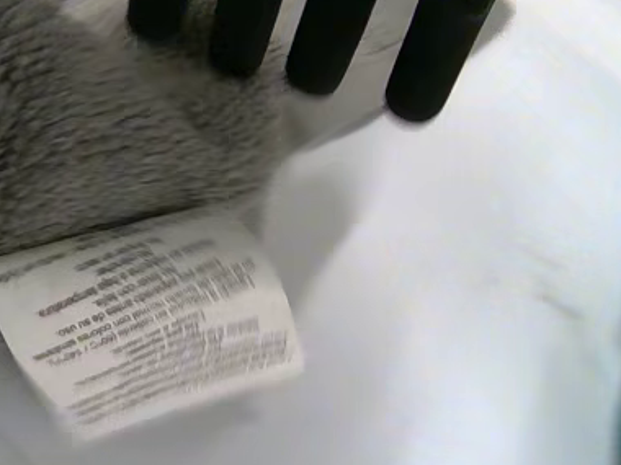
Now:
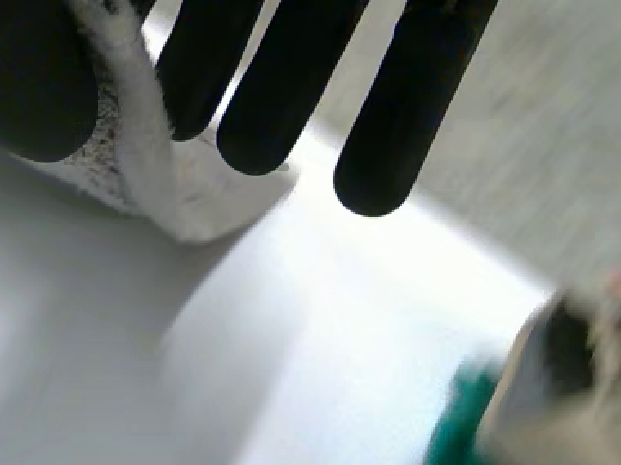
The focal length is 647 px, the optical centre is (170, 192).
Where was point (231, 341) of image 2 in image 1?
[440, 123]
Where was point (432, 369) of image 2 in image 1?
out of view
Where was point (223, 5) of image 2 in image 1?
moved
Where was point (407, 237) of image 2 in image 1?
out of view
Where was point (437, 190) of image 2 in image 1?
out of view
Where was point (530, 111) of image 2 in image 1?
out of view
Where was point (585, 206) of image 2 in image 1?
out of view
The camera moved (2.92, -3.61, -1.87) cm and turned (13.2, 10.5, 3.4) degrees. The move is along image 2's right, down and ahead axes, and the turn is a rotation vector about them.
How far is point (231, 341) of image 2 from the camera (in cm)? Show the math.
In image 1: (440, 123)
Lens distortion: small
Without the rotation = (440, 123) rotated by (-13.2, -10.5, -3.4) degrees = (309, 261)
Shift in y = 261 - 341 = -80 px
Pixels from centre = 261 - 192 = 69 px
Depth = (focal length * move down - pixels from centre * move ahead) / shift = (647 * (-3.61) - 69 * (-1.87)) / (-80) = (-2335.67 - (-129.03)) / (-80) = -2206.64 / (-80) = 27.6 cm
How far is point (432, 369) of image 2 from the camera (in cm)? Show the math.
In image 1: out of view, so can't triangulate
Depth ≈ 32.7 cm
